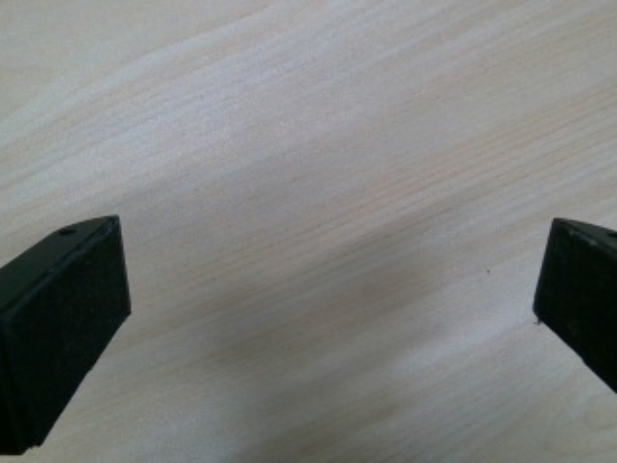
**Question:** From this vantage point, how far off is the spot at pixel (346, 315)?
1. 24.3 cm
2. 45.2 cm
3. 13.0 cm
**Answer:** 3

**Question:** Range to the spot at pixel (8, 224)?
1. 7.4 cm
2. 12.8 cm
**Answer:** 2

**Question:** Estimate depth: the spot at pixel (525, 404).
1. 6.7 cm
2. 12.9 cm
**Answer:** 2

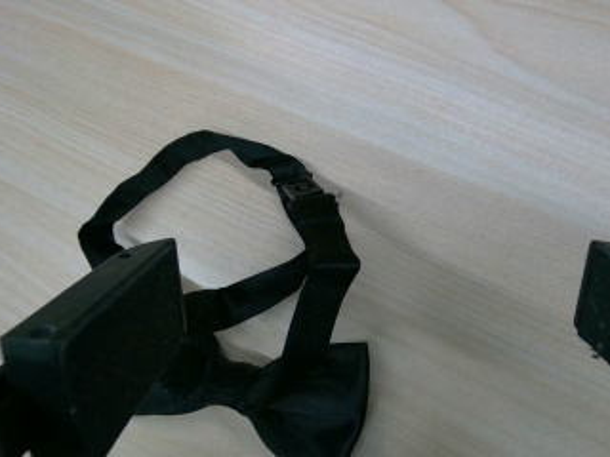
**Question:** From this vantage point, how far off is the spot at pixel (237, 56)?
1. 18.7 cm
2. 33.9 cm
3. 10.3 cm
**Answer:** 1

**Question:** Range to the spot at pixel (121, 197)?
1. 18.6 cm
2. 26.6 cm
**Answer:** 1

**Question:** Estimate depth: the spot at pixel (464, 124).
1. 10.7 cm
2. 22.0 cm
3. 7.5 cm
4. 15.4 cm
**Answer:** 4

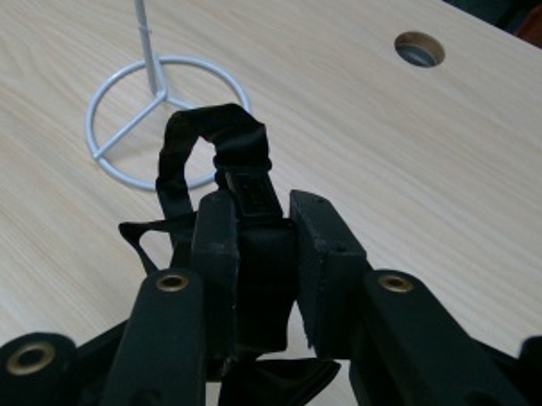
**Question:** From this vantage point, how far off is the spot at pixel (428, 90)?
1. 37.3 cm
2. 21.6 cm
**Answer:** 1

**Question:** Range to the spot at pixel (126, 206)?
1. 55.1 cm
2. 39.0 cm
3. 27.6 cm
4. 19.6 cm
**Answer:** 3

**Question:** Estimate depth: the spot at pixel (328, 342).
1. 5.4 cm
2. 2.3 cm
3. 3.5 cm
4. 8.3 cm
**Answer:** 4

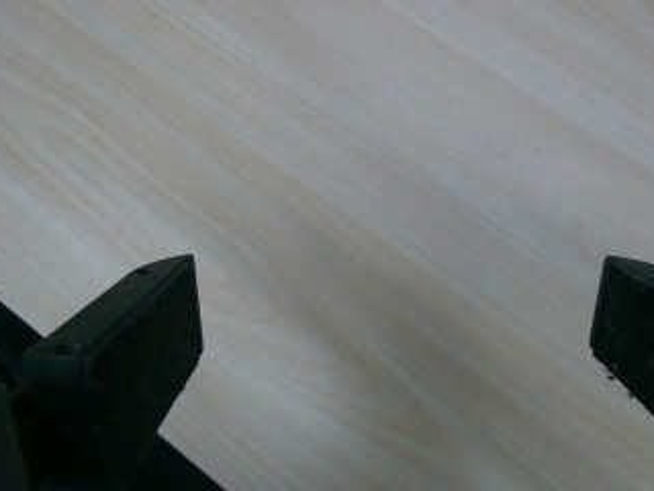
**Question:** From this vantage point, how far off is the spot at pixel (477, 123)?
1. 17.0 cm
2. 48.6 cm
3. 28.8 cm
4. 82.2 cm
**Answer:** 1

**Question:** Range to the spot at pixel (450, 258)?
1. 16.5 cm
2. 8.2 cm
**Answer:** 1

**Question:** Estimate depth: the spot at pixel (285, 181).
1. 37.3 cm
2. 17.7 cm
3. 78.8 cm
4. 8.4 cm
**Answer:** 2

